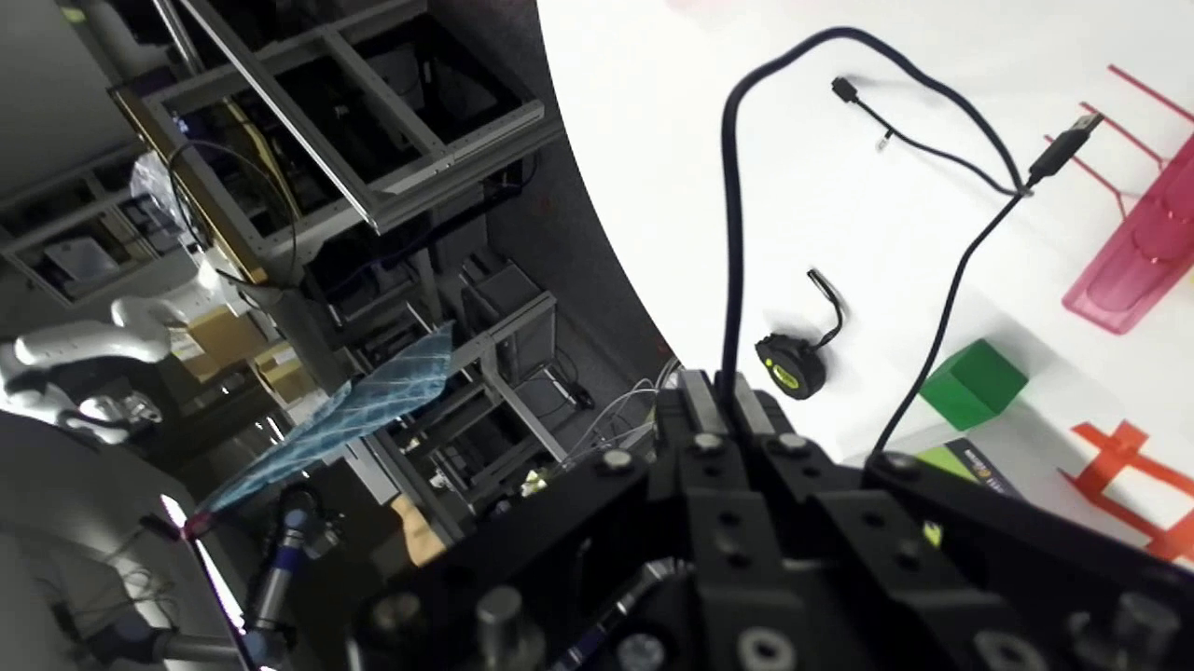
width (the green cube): 7.2 centimetres
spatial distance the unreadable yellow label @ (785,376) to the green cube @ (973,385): 26.5 centimetres
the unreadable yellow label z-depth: 82.2 centimetres
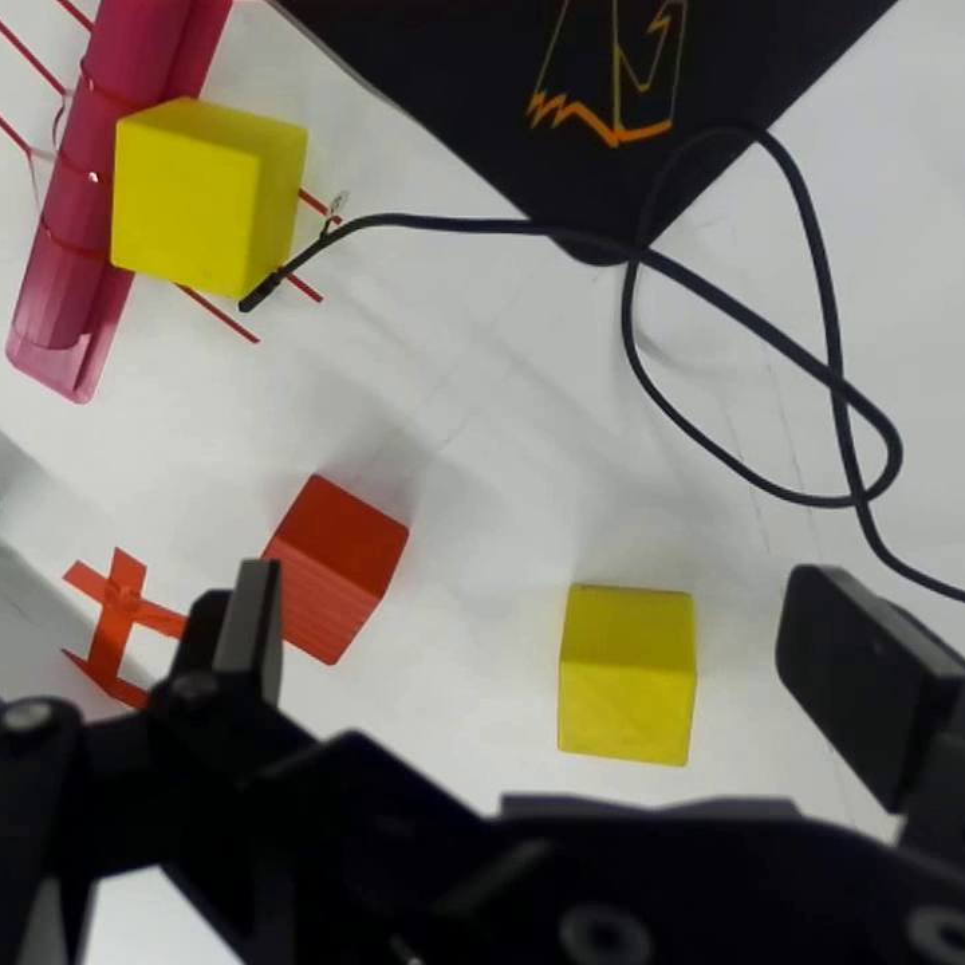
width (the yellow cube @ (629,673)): 5.1 centimetres
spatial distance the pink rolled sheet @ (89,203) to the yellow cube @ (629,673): 27.1 centimetres
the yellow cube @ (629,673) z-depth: 36.7 centimetres
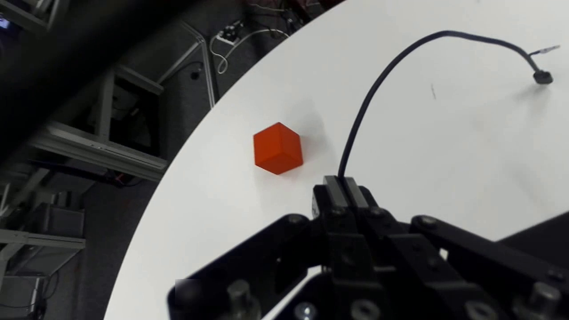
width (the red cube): 6.9 centimetres
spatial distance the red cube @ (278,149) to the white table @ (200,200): 24.9 centimetres
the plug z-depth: 30.8 centimetres
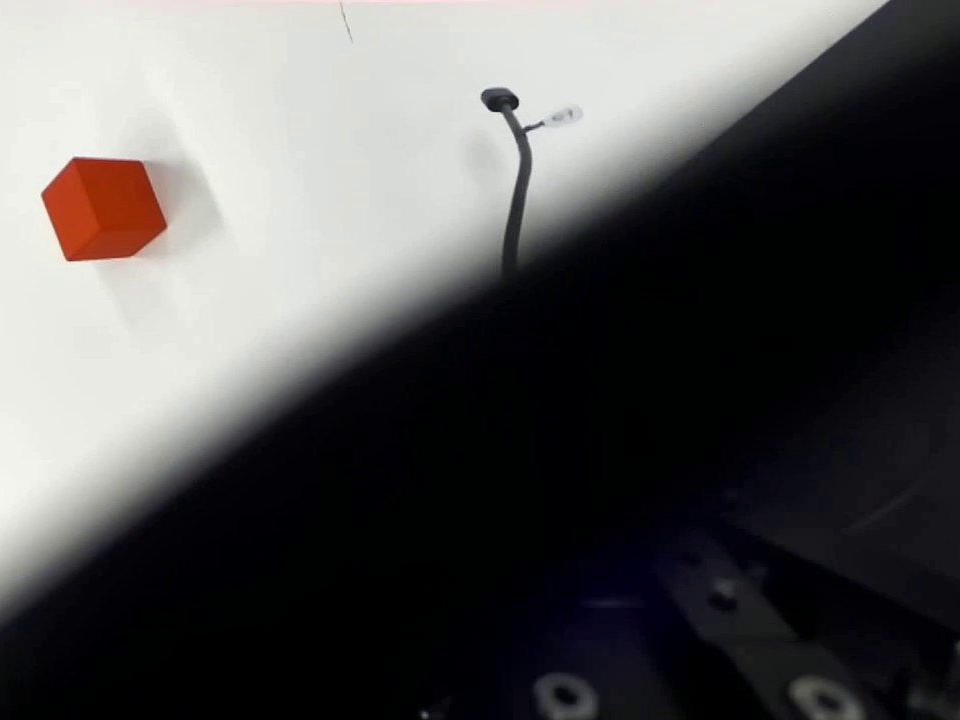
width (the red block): 7.4 centimetres
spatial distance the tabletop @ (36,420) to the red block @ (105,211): 30.3 centimetres
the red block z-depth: 46.7 centimetres
